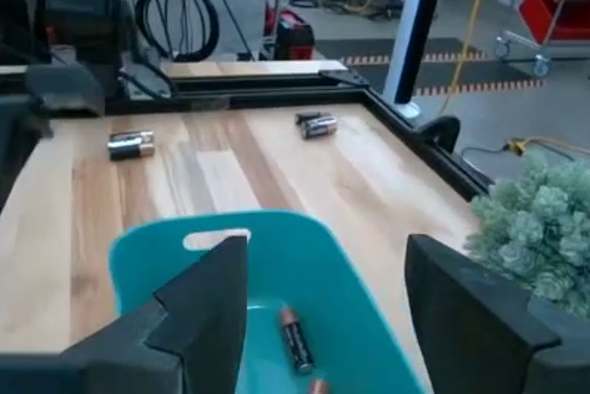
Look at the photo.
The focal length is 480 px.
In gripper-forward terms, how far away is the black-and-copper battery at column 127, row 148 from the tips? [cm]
The black-and-copper battery at column 127, row 148: 40.1 cm.
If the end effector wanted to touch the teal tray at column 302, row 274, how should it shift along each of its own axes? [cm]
Move 0.8 cm right, 13.2 cm down and 20.2 cm forward.
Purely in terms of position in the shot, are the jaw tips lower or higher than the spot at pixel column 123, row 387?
In the shot, the jaw tips appear higher than the spot at pixel column 123, row 387.
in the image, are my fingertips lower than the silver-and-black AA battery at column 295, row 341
No.
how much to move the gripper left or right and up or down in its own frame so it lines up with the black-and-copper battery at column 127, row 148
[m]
Shift 0.172 m left and 0.100 m down.
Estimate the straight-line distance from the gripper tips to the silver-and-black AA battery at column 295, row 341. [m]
0.238 m from the fingertips.
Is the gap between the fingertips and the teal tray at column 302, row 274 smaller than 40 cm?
Yes.
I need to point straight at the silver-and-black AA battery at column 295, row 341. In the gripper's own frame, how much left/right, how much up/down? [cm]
Move 0.2 cm right and 16.5 cm down.
